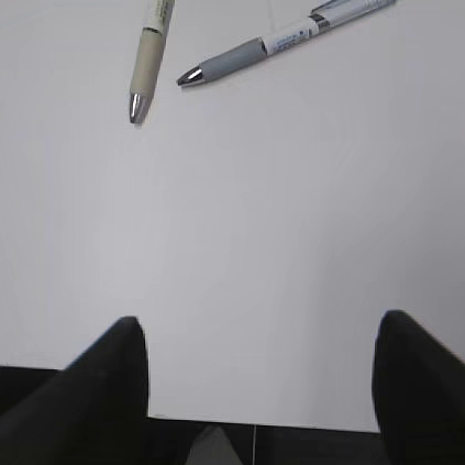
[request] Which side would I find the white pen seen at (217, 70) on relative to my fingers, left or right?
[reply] Left.
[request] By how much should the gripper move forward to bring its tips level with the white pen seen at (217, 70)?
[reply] 22.1 cm.
